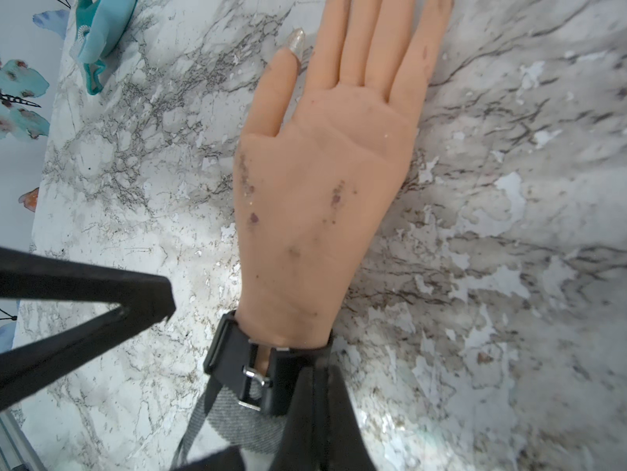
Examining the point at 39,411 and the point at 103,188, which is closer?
the point at 103,188

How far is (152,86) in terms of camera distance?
274mm

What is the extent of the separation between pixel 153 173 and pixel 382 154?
23.7 cm

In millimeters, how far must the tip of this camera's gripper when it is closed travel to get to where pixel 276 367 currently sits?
15

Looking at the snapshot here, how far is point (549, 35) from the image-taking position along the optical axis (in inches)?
4.14

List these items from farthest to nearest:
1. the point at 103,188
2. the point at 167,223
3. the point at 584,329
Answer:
the point at 103,188 > the point at 167,223 > the point at 584,329

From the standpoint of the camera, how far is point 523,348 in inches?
3.91

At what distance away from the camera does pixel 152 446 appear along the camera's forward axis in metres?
0.211

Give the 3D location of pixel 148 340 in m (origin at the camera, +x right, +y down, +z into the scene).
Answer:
(-0.143, 0.085, 0.228)

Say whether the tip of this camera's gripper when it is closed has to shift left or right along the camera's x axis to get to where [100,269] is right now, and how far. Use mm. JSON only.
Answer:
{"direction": "left", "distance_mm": 54}

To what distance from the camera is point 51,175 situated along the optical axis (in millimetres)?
416

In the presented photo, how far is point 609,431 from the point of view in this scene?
8.6 centimetres

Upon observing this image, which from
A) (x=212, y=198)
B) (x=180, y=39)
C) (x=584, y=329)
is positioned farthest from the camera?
(x=180, y=39)

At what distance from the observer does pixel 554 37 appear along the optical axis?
0.342 ft

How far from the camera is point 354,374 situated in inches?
5.18

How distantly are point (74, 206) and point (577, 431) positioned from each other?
0.497m

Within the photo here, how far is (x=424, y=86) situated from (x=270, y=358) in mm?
117

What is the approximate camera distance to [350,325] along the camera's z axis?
0.442ft

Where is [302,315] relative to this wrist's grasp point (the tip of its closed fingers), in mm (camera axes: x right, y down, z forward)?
(-4, -21, 7)

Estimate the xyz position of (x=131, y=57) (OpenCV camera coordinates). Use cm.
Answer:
(-21.4, -19.5, 30.8)

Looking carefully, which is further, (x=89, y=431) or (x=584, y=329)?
(x=89, y=431)

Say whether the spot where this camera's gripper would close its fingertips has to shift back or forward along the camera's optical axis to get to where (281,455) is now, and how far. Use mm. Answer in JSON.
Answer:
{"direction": "back", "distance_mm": 35}

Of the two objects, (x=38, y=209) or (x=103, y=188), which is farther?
(x=38, y=209)

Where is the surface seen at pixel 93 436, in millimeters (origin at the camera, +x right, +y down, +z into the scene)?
(-219, 186, 261)

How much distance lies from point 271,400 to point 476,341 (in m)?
0.083

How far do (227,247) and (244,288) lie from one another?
86mm
